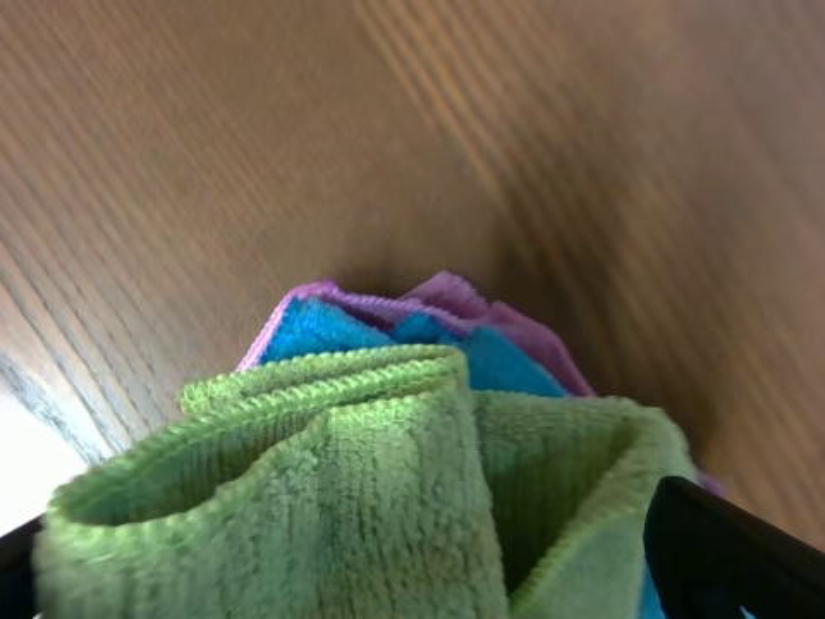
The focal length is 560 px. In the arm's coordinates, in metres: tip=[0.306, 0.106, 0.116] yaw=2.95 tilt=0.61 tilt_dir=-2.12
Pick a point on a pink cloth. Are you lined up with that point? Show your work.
Pink cloth: at (373, 310)
Spot straight below the gripper: (301, 431)
Offset right in the image ≈ 0.013 m
Offset up in the image ≈ 0.041 m
Image right, in the arm's axes = (cos(yaw), sin(yaw)) = (cos(2.95), sin(2.95)) = (-0.982, 0.190)
Image up, in the arm's axes = (-sin(yaw), cos(yaw)) = (-0.190, -0.982)
Move = offset right * image right + offset up * image up = 0.013 * (-0.982, 0.190) + 0.041 * (-0.190, -0.982) = (-0.021, -0.038) m
Target = tip + move = (0.306, 0.106) + (-0.021, -0.038) = (0.285, 0.068) m
Distance to move = sqrt((-0.021)^2 + (-0.038)^2) = 0.043 m
Lined up (within 0.02 m)? 0.043 >= 0.02, so no
